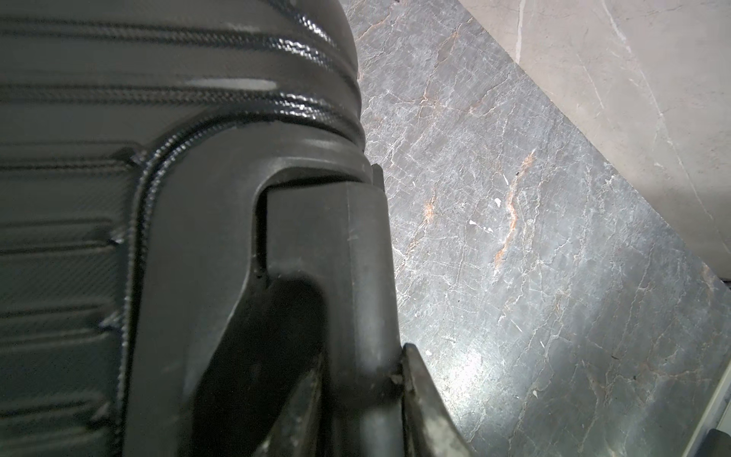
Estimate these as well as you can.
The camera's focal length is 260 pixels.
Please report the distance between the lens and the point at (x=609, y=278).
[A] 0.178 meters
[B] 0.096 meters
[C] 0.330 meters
C
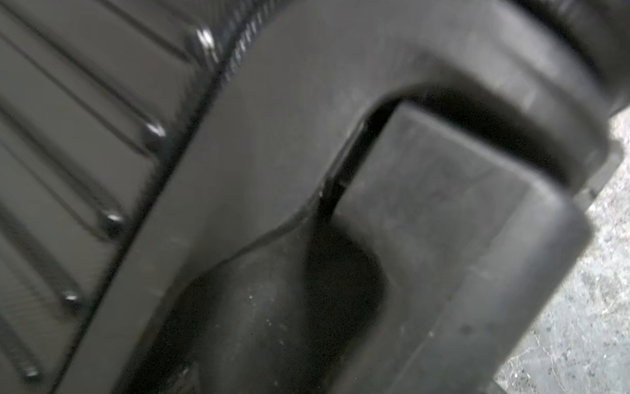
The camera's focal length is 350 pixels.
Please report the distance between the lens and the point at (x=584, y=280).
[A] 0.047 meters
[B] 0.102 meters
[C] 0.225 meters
C
